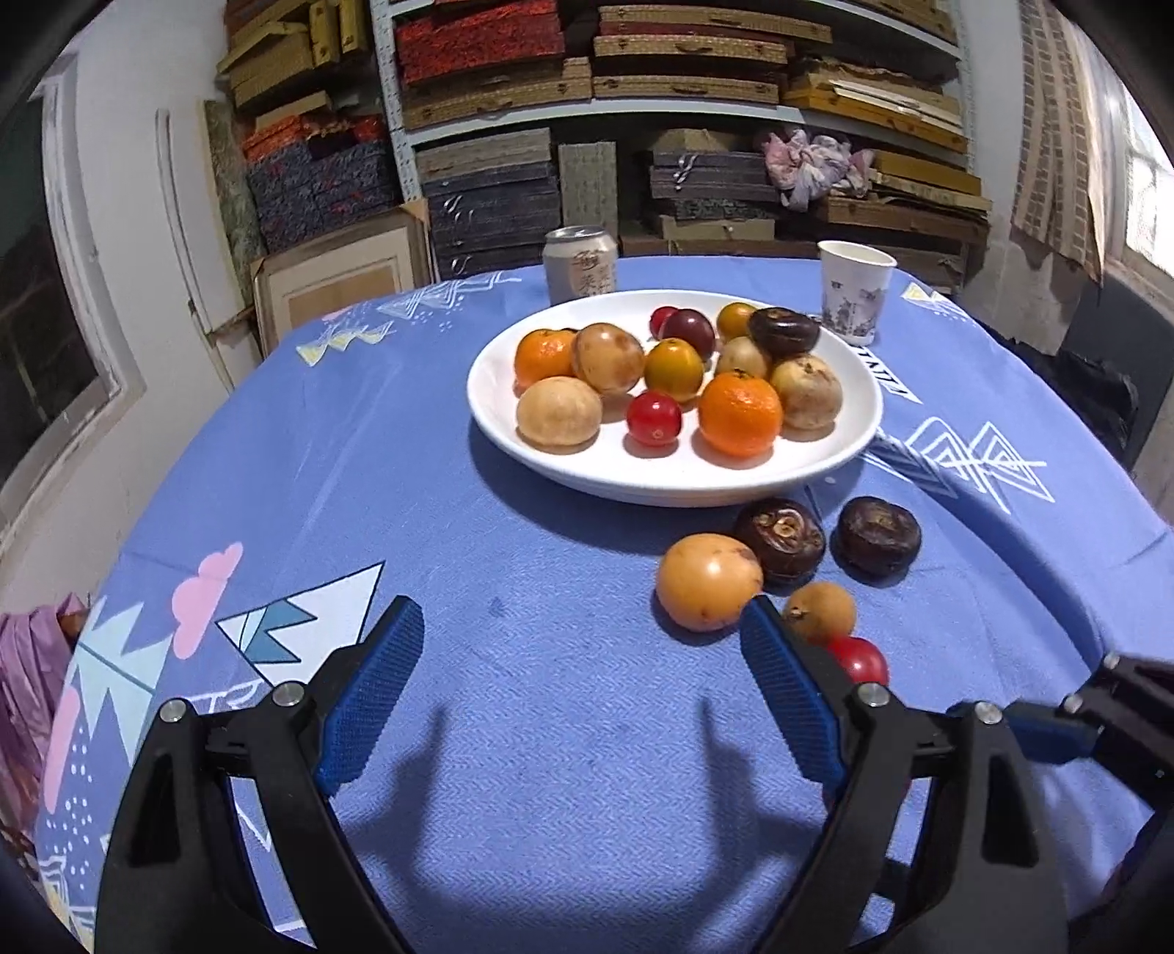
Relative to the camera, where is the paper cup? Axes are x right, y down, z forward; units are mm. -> (231, -175, 294)
